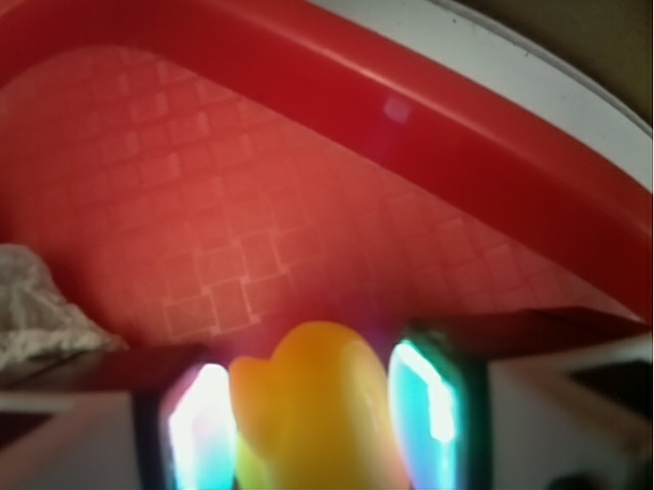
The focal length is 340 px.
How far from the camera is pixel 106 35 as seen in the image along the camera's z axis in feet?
0.259

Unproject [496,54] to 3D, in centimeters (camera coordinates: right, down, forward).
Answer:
(5.1, -5.3, 8.7)

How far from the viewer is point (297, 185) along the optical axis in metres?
0.077

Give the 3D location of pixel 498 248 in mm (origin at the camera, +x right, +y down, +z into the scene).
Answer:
(44, 0, 78)

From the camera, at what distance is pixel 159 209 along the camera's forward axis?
74 mm

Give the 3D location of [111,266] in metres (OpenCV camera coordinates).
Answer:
(-0.043, 0.004, 0.072)

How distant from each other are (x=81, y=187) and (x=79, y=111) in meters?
0.019

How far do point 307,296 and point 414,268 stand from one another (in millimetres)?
25

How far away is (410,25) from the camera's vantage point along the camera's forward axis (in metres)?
0.087

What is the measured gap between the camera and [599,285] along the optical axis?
0.078m

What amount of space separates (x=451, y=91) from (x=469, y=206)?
0.087 feet

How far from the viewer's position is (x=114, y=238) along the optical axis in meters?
0.072

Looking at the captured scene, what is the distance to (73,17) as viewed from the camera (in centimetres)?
7.5

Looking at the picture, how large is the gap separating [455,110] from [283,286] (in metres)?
0.050

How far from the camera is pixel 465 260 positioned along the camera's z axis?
0.076 meters

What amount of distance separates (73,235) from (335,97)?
6.5 centimetres

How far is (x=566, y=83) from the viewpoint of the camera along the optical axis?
0.088m

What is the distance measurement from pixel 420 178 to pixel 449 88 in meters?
0.020

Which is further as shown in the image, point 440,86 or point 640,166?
point 640,166
